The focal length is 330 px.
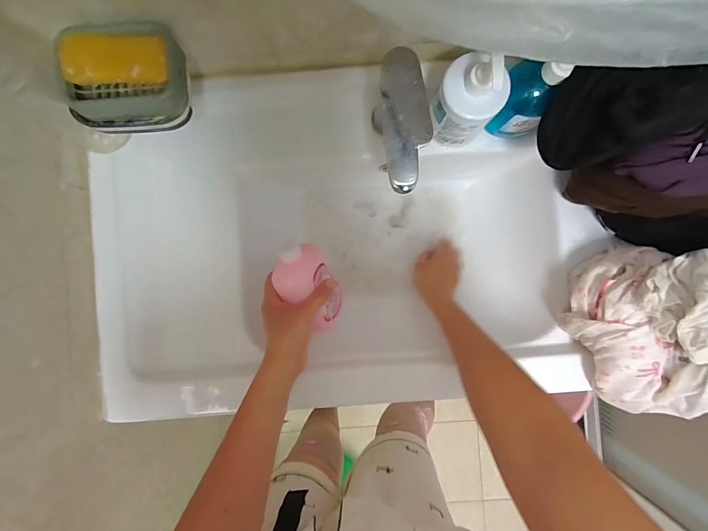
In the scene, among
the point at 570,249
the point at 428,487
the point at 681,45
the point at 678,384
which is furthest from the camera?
the point at 428,487

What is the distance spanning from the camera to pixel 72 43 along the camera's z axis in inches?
13.62

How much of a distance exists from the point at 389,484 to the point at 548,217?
0.478 meters

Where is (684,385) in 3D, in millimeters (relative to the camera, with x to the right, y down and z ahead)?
(397, 145, 401)

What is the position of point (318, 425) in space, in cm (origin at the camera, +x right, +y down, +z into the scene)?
(-8.7, 39.4, 82.2)

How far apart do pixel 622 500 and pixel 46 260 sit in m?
0.618

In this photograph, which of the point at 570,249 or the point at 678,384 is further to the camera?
the point at 570,249

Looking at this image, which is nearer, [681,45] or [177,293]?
[681,45]

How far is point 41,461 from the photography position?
0.381 m

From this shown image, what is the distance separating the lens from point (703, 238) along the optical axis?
430 mm

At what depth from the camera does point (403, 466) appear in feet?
1.899

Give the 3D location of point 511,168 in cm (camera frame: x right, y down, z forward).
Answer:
(25.6, -15.8, 54.3)

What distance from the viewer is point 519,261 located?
21.95 inches

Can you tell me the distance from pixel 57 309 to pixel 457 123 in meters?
0.557

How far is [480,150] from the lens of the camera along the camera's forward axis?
56.3 centimetres

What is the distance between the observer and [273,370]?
384mm

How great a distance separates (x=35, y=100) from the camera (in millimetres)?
407

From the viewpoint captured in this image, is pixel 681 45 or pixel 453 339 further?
pixel 453 339

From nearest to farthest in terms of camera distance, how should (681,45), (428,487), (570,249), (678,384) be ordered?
(681,45) → (678,384) → (570,249) → (428,487)

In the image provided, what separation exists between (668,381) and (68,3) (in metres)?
0.800

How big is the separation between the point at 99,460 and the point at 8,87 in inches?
18.58

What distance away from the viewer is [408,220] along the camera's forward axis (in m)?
0.620

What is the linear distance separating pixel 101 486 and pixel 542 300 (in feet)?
2.304
